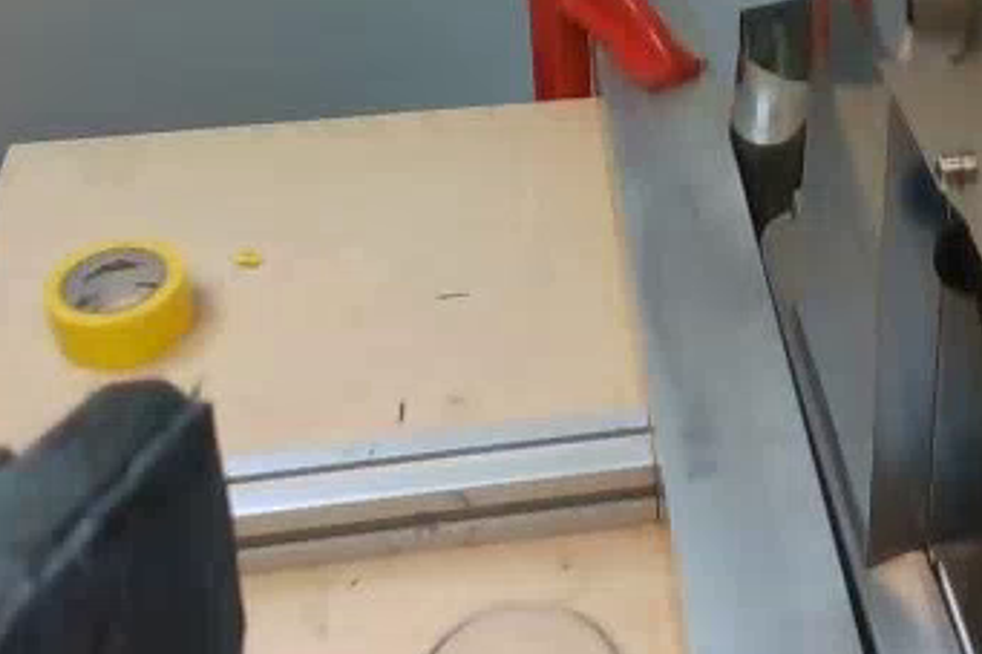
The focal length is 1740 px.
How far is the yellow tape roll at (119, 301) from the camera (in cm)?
74.4
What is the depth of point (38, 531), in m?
0.093
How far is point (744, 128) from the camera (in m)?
0.733
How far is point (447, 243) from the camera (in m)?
0.756
